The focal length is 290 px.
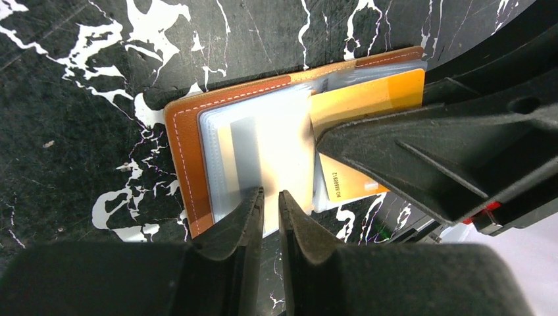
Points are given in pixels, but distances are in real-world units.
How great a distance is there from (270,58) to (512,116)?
0.318 feet

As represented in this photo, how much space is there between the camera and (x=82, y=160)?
0.10 meters

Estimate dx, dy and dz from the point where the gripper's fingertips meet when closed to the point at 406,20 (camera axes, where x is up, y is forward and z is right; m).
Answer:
(0.097, 0.008, 0.077)

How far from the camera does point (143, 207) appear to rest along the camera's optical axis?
0.421 feet

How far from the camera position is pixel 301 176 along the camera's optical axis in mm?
163

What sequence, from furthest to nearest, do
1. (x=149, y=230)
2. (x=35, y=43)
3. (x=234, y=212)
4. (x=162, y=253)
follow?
(x=149, y=230), (x=234, y=212), (x=35, y=43), (x=162, y=253)

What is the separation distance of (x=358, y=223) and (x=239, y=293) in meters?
0.23

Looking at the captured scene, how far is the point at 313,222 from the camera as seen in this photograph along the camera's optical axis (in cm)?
9.8

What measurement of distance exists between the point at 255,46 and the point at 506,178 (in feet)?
0.40

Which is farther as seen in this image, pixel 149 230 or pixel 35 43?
pixel 149 230

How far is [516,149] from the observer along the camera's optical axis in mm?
122

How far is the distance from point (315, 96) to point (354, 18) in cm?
4.3

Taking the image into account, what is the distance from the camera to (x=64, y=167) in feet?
0.33

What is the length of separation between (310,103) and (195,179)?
64mm

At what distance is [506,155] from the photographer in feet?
0.41

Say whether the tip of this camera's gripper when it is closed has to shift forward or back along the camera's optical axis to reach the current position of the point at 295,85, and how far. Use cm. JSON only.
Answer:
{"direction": "back", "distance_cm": 1.8}

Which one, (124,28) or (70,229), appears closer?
(124,28)

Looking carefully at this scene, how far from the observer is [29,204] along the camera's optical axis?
101mm

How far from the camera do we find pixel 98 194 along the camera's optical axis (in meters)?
0.11

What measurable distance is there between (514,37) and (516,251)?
603 millimetres

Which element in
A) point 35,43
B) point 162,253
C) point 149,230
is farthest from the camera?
point 149,230

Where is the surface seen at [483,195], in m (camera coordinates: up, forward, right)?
(-0.016, 0.129, 0.096)

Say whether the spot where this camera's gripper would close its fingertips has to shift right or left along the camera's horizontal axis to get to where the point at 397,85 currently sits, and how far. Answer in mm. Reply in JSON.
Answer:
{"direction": "right", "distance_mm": 58}

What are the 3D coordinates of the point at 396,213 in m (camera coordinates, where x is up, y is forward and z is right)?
(-0.058, 0.313, 0.135)

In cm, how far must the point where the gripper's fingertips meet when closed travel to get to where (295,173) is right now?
2.0

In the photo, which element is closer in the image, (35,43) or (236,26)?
(35,43)

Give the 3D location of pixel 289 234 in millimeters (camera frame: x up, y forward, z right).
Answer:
(-23, 87, 5)
